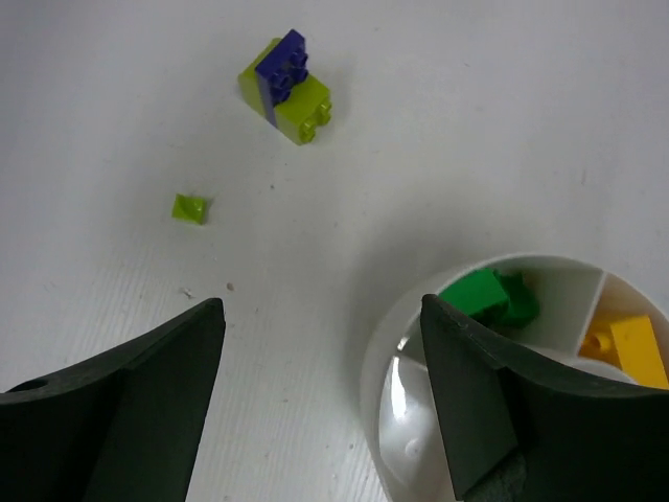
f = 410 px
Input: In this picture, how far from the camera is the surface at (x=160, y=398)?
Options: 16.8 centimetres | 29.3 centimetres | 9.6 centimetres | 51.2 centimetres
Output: 9.6 centimetres
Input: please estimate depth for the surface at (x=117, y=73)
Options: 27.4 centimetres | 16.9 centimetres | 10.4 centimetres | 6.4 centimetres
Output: 27.4 centimetres
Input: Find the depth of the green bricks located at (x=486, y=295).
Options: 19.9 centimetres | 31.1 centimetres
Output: 19.9 centimetres
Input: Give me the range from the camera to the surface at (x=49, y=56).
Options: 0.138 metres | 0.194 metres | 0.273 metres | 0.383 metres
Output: 0.273 metres
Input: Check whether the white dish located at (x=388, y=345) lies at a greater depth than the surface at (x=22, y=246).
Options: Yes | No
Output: No
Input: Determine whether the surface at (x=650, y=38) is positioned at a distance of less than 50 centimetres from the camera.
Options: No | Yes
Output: Yes
